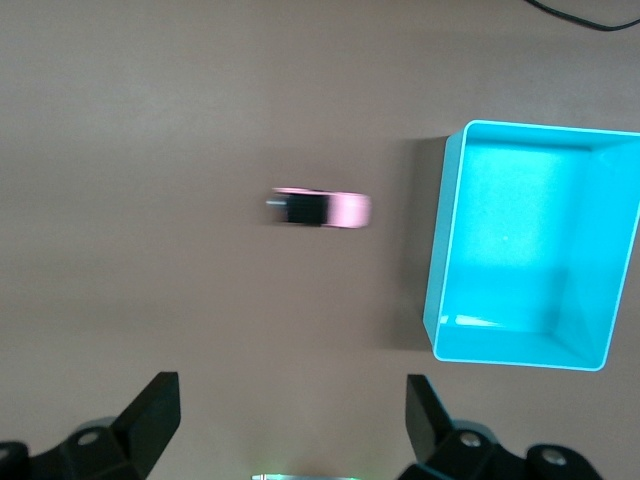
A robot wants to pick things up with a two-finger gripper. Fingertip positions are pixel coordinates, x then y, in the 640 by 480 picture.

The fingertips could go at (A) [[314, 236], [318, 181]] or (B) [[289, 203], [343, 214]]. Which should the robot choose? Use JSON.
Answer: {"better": "A", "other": "too_narrow"}

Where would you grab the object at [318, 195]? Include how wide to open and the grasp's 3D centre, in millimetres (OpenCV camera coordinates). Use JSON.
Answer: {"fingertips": [[309, 180], [327, 233]], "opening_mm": 85, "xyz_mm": [-6, -52, 588]}

